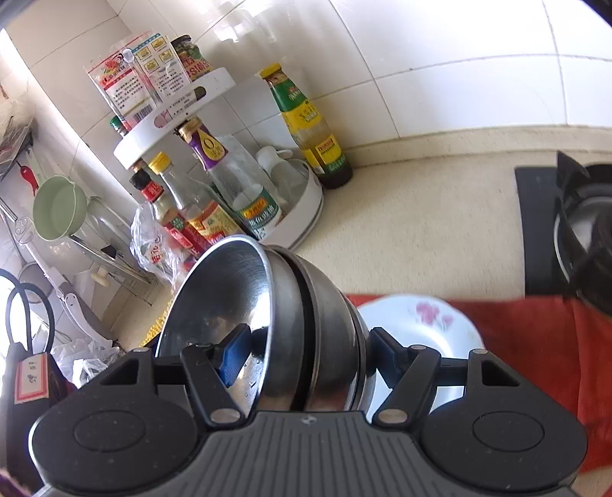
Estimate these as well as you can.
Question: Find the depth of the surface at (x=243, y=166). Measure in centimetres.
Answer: The surface at (x=243, y=166) sits about 39.8 centimetres away.

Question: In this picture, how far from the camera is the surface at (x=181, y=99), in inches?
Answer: 12.6 inches or so.

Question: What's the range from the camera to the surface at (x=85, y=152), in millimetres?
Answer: That's 441 millimetres.

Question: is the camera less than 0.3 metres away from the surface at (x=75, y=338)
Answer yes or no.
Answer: no

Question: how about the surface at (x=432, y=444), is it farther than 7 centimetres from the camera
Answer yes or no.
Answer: no

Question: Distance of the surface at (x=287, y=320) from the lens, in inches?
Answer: Estimated at 3.6 inches.

